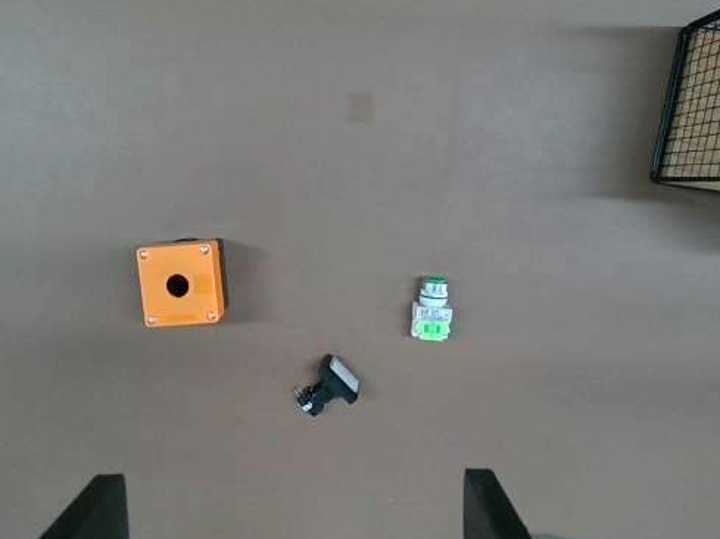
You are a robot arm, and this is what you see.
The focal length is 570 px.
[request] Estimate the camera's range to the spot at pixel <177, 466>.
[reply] About 625 millimeters.
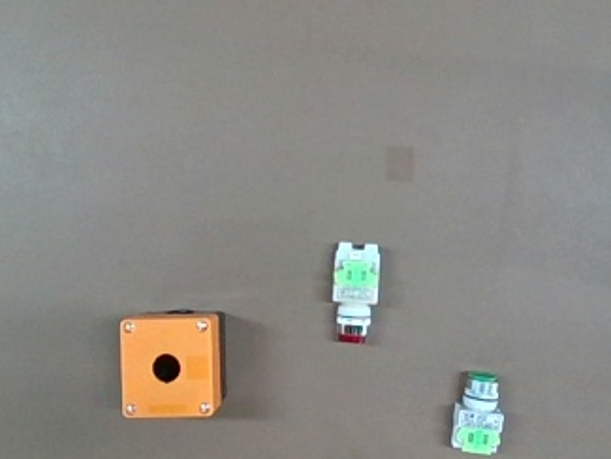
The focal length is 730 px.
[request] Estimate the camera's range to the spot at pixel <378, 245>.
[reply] About 620 millimeters.
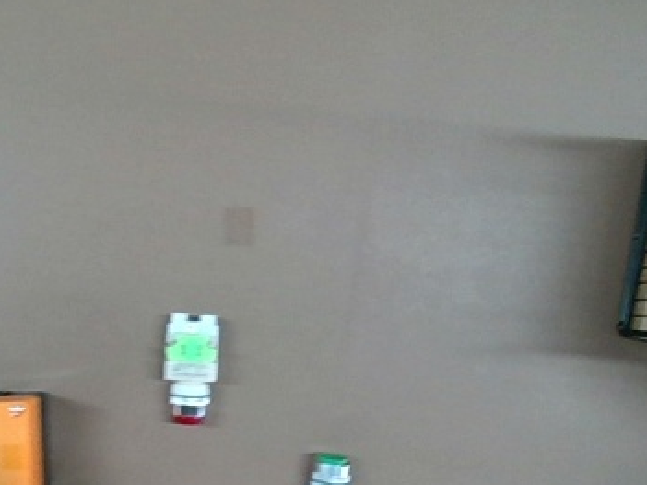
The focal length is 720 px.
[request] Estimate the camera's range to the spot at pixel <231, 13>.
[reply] About 565 millimeters.
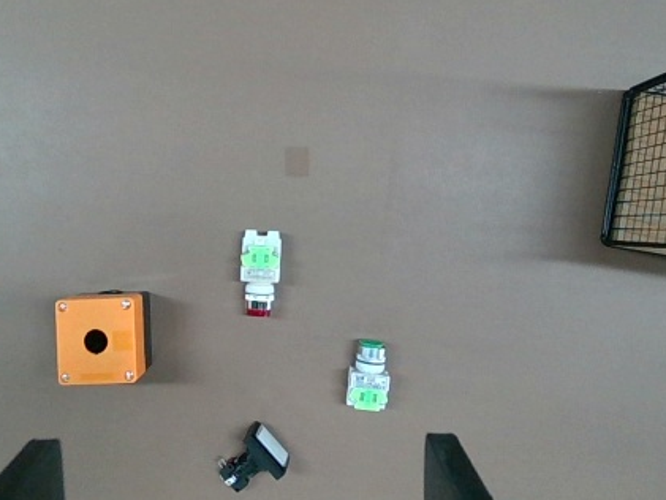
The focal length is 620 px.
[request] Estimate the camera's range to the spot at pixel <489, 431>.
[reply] About 632 millimeters.
